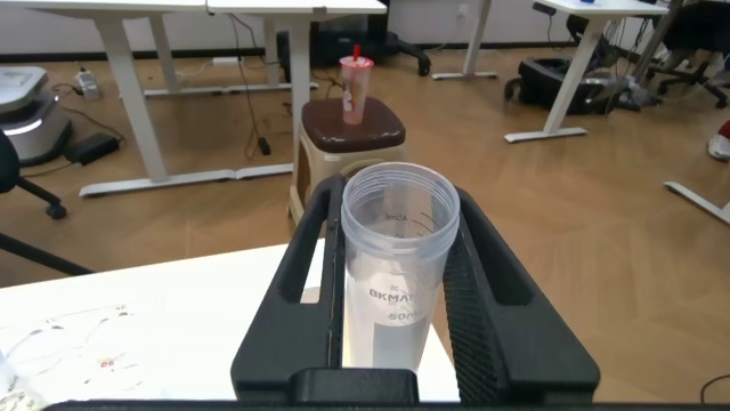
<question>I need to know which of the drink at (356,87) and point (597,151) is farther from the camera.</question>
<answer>Point (597,151).</answer>
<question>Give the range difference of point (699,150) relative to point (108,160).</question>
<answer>0.55 metres.</answer>
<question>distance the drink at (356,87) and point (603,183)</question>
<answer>1.49 metres.</answer>
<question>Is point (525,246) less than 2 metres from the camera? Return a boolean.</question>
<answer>True</answer>
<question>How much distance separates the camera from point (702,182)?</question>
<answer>1.93 metres.</answer>
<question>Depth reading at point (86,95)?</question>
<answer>2.10 metres.</answer>
